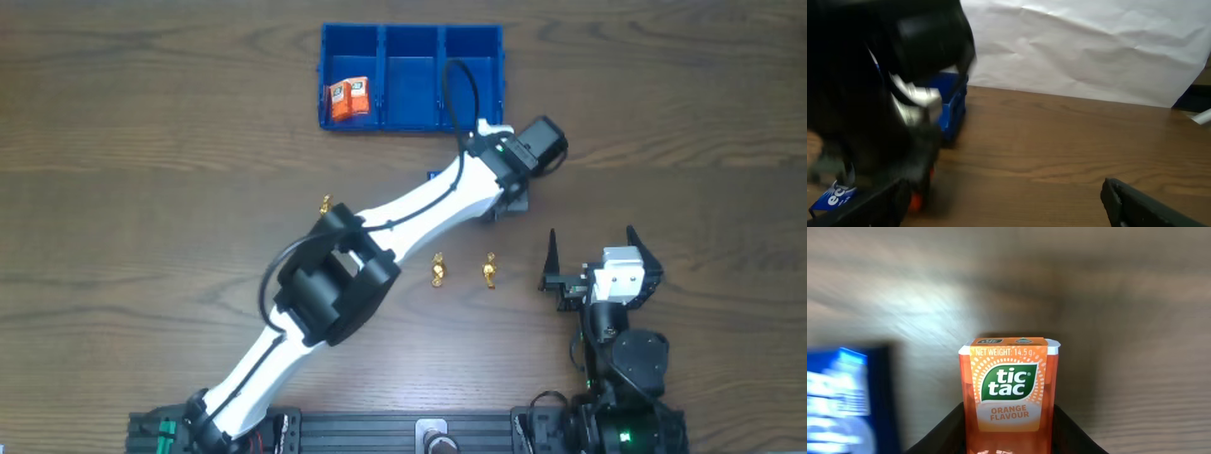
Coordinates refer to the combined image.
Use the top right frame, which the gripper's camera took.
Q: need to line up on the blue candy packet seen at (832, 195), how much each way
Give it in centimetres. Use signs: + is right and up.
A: [-20.4, -12.0]
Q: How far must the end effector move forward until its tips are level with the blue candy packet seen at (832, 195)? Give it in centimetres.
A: 8.7
